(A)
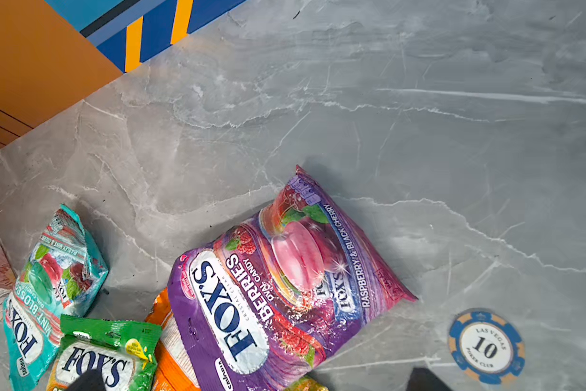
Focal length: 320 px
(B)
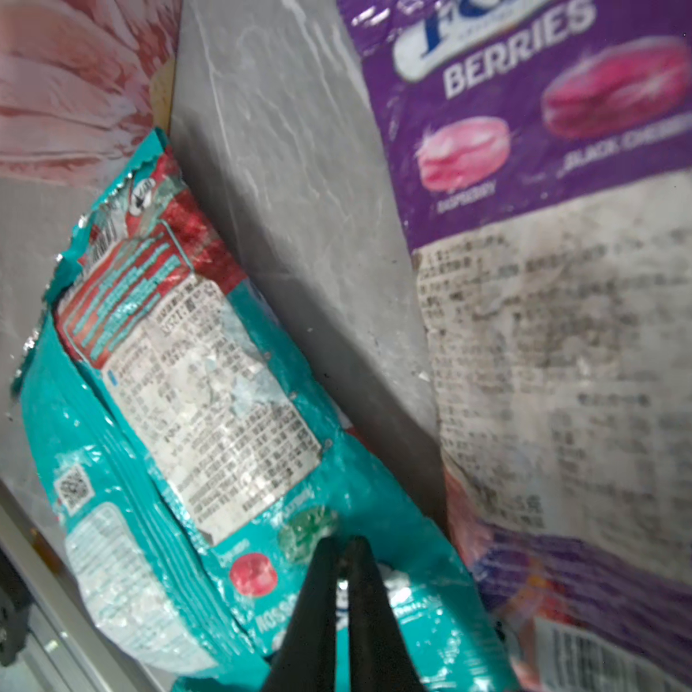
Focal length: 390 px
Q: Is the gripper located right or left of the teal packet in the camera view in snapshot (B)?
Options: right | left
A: right
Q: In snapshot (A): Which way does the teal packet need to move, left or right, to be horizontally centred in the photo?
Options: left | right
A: right
